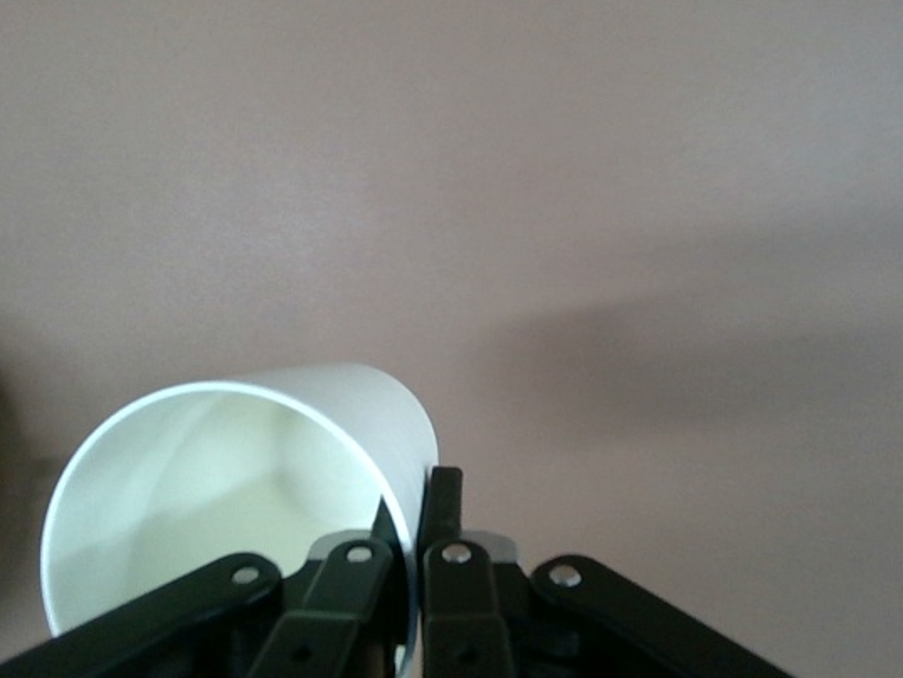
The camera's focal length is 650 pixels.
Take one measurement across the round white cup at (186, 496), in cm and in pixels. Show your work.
True size ~ 7.3 cm
Endpoints: (57, 484), (417, 519)
Size in pixels = sqrt((417 - 57)**2 + (519 - 484)**2) = 362 px
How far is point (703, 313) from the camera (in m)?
0.372
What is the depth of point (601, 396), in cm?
38.0
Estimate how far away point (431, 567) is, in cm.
11.5
